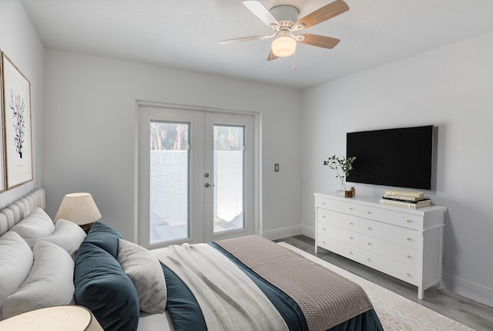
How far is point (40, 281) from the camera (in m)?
1.065
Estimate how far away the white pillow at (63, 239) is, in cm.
164.2
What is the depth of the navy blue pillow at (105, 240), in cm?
173.3
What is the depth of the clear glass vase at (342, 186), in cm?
380.9
